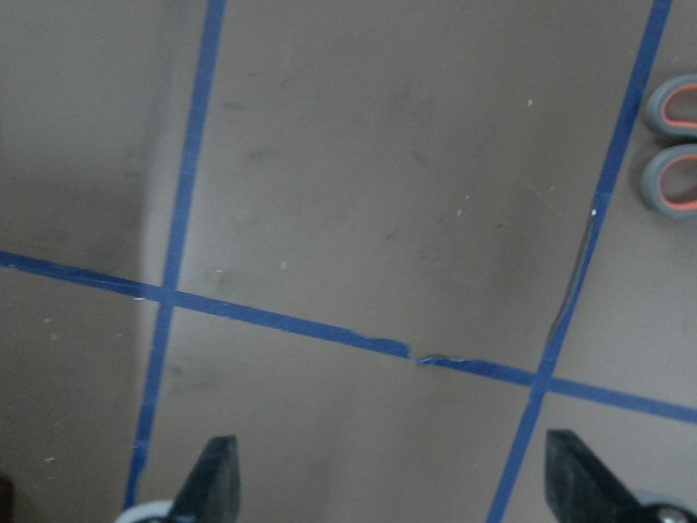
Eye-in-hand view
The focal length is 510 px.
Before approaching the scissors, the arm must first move 16.4 cm right and 11.9 cm up.
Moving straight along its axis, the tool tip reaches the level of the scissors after 13.1 cm.
